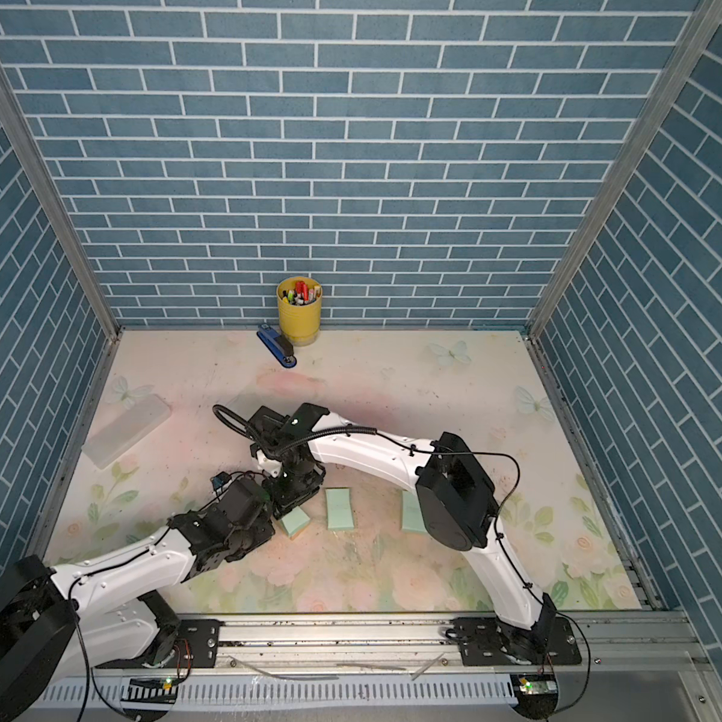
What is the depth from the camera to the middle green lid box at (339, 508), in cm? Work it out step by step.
Actual span ≈ 8.6 cm
Opposite edges: (339, 486), (339, 530)
Apparent span = 530 − 486 = 44 px
Focal length ≈ 440 px
Distance from the camera = focal length × actual span ÷ apparent span = 440 × 8.6 ÷ 44 = 86.0 cm
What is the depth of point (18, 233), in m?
0.876
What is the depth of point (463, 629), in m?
0.764
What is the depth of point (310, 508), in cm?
90.5
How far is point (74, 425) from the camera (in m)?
1.089
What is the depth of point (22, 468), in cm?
87.8
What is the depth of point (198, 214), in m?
1.006
